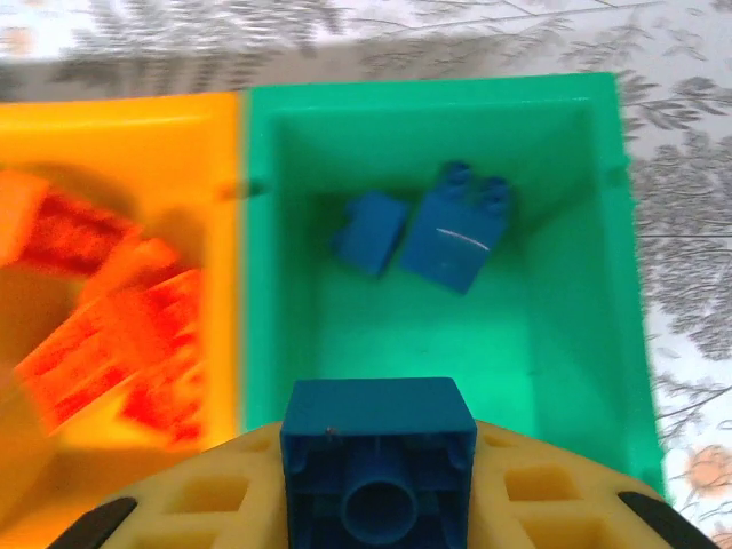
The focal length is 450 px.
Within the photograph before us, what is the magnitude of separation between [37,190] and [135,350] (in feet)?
0.221

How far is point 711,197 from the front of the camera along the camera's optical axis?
21.0cm

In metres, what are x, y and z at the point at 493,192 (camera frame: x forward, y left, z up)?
(0.175, -0.049, 0.032)

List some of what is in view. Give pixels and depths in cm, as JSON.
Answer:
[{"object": "single blue brick", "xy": [379, 452], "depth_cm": 7.0}]

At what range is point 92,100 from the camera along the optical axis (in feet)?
0.771

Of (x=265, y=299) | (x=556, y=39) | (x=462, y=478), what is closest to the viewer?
(x=462, y=478)

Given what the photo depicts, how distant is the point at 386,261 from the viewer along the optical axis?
19.0cm

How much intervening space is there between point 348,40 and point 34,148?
152 millimetres

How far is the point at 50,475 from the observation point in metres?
0.200

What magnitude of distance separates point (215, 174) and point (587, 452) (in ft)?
0.507

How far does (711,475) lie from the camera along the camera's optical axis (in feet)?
0.636

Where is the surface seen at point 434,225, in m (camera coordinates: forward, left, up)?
(0.178, -0.026, 0.019)

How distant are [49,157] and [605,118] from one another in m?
0.194

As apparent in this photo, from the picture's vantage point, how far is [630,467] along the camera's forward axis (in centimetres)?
12.5

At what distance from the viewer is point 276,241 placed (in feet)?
0.458

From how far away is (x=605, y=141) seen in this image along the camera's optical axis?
13.7 centimetres

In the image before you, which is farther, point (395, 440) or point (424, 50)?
point (424, 50)

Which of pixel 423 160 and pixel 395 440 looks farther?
pixel 423 160
